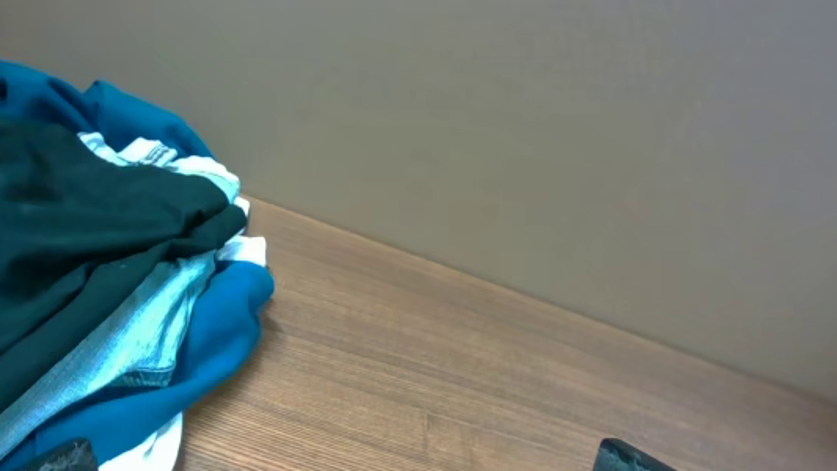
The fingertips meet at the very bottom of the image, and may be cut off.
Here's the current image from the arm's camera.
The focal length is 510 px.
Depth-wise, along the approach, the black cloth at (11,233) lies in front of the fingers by 214 mm.
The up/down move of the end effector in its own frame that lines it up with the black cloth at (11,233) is 34 mm down.
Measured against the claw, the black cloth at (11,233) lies left.
